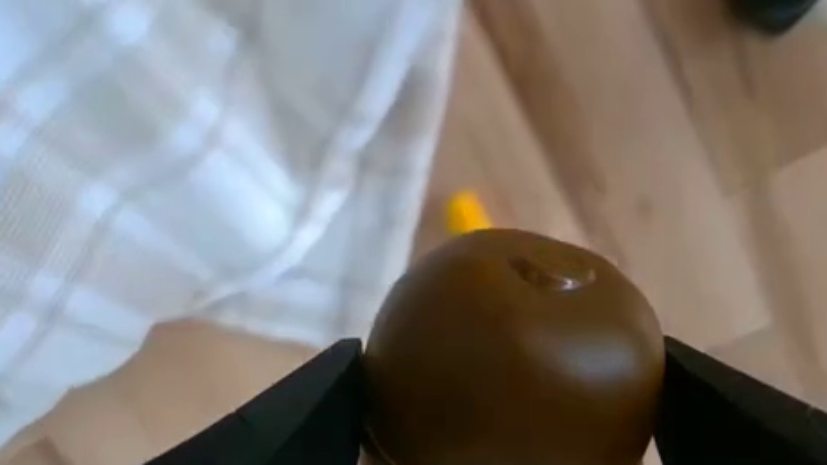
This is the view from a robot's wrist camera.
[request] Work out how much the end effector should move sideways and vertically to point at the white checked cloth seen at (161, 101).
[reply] Left: 0.081 meters / up: 0.044 meters.
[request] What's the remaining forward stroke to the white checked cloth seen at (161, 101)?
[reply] Approx. 0.046 meters.
